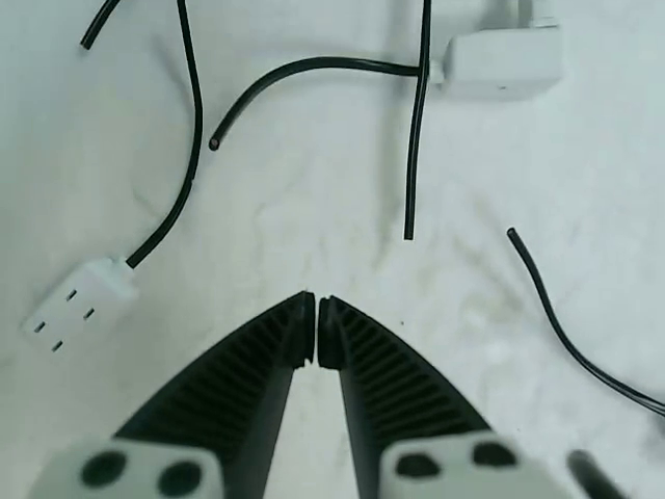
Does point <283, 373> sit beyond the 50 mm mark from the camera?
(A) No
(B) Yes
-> B
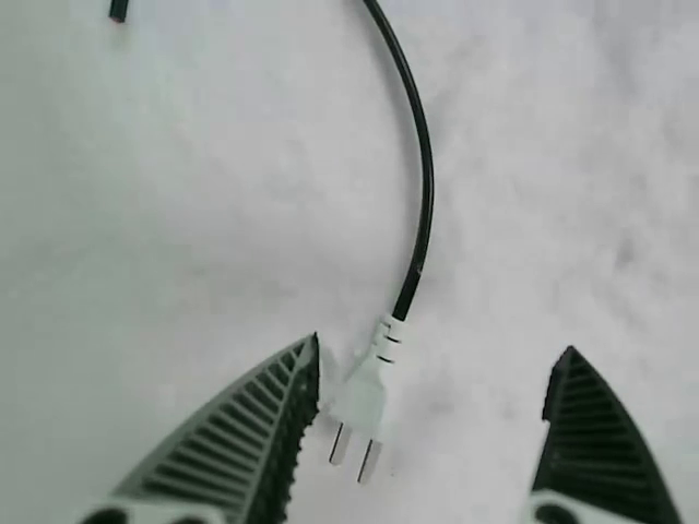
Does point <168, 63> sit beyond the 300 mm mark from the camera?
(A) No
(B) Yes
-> A
